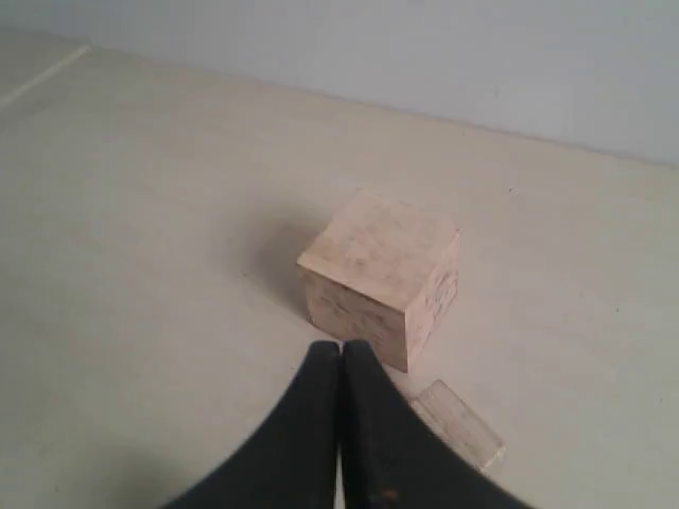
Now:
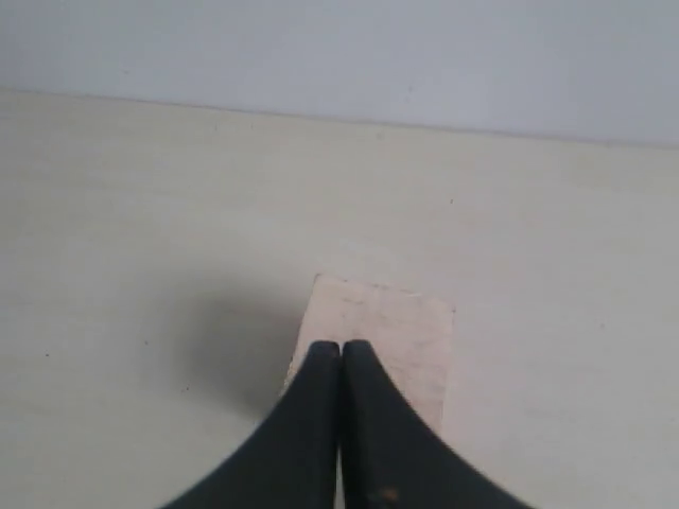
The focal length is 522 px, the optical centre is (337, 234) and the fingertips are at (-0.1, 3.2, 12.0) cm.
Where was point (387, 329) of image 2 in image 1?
[397, 230]
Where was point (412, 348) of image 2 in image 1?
[412, 245]
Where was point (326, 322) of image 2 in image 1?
[352, 218]
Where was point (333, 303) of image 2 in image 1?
[363, 207]
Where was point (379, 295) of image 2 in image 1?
[400, 209]
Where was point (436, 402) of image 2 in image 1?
[417, 283]
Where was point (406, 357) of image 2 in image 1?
[405, 250]
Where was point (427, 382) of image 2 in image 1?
[413, 268]
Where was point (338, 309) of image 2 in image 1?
[365, 211]
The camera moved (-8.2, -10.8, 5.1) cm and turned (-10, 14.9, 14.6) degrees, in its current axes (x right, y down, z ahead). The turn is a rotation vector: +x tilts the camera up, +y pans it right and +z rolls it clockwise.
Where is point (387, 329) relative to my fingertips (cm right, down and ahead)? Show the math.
Match in image 1: (397, 230)
Lens distortion: small
With the camera's turn undone = (397, 230) rotated by (10, -14.9, -14.6) degrees = (247, 140)
Shift in y = 140 − 329 = -189 px
Pixels from centre = 140 − 234 = -94 px
Depth = (focal length × move down − pixels from centre × move ahead) / shift = (522 × (-10.8) − (-94) × 5.1) / (-189) = (-5637.6 − (-479.4)) / (-189) = -5158.2 / (-189) = 27.3 cm
Right of the camera = (x − centre x) × depth / focal length = (387 − 337) × 27.3 / 522 = 2.6 cm
Down from the camera = (y − centre y) × depth / focal length = (329 − 234) × 27.3 / 522 = 5.0 cm
Offset = (right, down, depth) − fingertips = (2.6, 5.0, 27.3) − (-0.1, 3.2, 12.0) = (2.7, 1.8, 15.3) cm
Between the fingers? no
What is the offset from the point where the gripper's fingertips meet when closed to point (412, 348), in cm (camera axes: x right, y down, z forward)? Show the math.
Match in image 1: (412, 245)
Lens distortion: small
With the camera's turn undone = (412, 245) rotated by (10, -14.9, -14.6) degrees = (265, 152)
Shift in y = 152 − 348 = -196 px
Pixels from centre = 152 − 234 = -82 px
Depth = (focal length × move down − pixels from centre × move ahead) / shift = (522 × (-10.8) − (-82) × 5.1) / (-196) = (-5637.6 − (-418.2)) / (-196) = -5219.4 / (-196) = 26.6 cm
Right of the camera = (x − centre x) × depth / focal length = (412 − 337) × 26.6 / 522 = 3.8 cm
Down from the camera = (y − centre y) × depth / focal length = (348 − 234) × 26.6 / 522 = 5.8 cm
Offset = (right, down, depth) − fingertips = (3.8, 5.8, 26.6) − (-0.1, 3.2, 12.0) = (3.9, 2.6, 14.6) cm
Between the fingers? no
